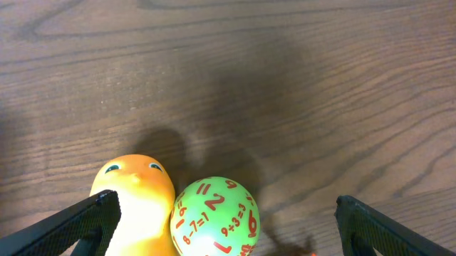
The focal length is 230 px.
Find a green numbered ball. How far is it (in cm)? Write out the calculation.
Location: (214, 213)
Endpoints: (171, 216), (258, 216)
Apparent size = 258 − 171 = 87 px
Real size ≈ 6.1 cm
Depth = focal length × real size / apparent size = 230 × 6.1 / 87 = 16.1 cm
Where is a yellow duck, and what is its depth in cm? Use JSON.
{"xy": [133, 175], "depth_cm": 15.6}
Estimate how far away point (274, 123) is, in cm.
22.7
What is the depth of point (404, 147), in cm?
22.0
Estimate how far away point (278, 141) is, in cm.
22.3
